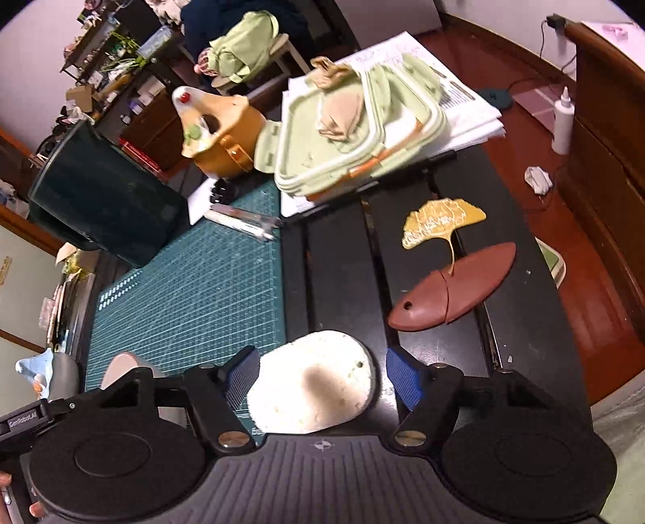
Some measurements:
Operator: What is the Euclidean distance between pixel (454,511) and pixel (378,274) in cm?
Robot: 19.1
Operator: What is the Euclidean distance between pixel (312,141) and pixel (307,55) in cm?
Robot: 119.6
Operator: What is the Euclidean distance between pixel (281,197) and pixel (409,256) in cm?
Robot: 16.1
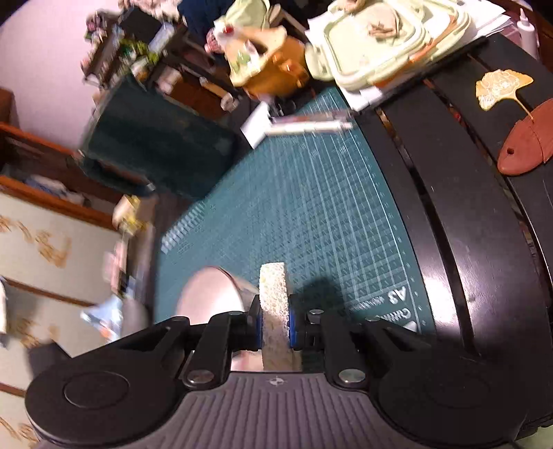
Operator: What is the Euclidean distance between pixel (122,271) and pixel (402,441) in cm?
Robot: 65.0
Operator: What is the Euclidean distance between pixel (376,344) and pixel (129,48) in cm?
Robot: 246.0
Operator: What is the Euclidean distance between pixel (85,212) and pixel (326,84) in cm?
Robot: 225.6
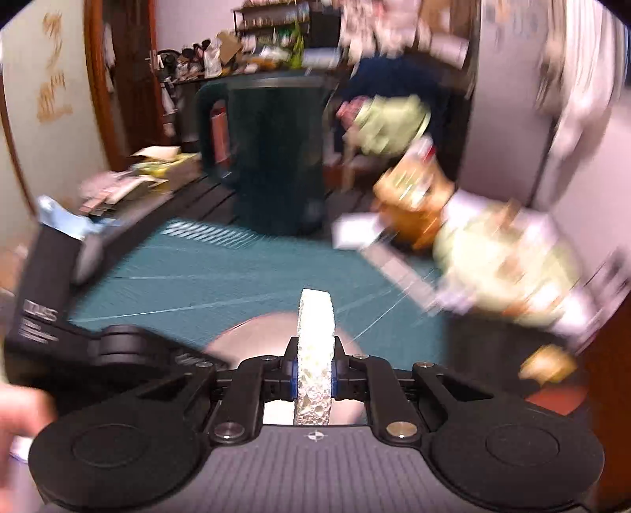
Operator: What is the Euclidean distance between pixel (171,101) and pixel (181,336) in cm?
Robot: 238.7
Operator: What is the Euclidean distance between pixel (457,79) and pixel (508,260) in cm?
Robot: 161.2
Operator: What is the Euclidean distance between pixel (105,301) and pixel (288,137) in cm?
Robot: 34.2
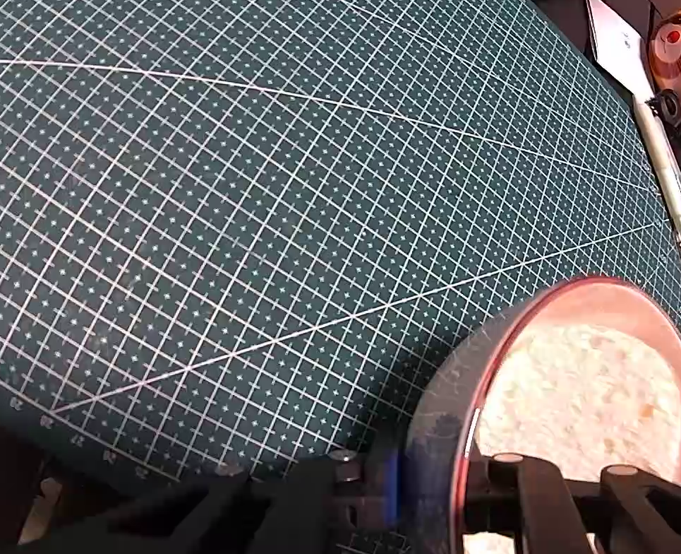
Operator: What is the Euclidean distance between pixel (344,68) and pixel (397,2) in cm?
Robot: 5.2
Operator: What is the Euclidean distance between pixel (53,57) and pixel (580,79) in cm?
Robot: 26.7
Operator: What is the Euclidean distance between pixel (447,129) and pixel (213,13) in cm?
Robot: 10.5
